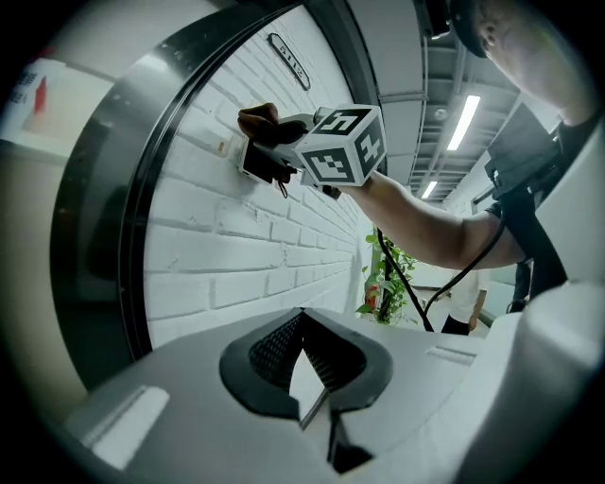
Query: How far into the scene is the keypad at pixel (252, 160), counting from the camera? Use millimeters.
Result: 229 mm
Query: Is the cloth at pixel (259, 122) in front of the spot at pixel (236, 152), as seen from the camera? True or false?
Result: true
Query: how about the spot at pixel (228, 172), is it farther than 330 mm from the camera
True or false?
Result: false
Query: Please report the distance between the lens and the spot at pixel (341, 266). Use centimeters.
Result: 89.6 cm
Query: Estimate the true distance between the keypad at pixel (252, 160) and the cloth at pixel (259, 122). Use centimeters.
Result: 8.2 cm
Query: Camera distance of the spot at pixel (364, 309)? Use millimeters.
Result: 1283 mm
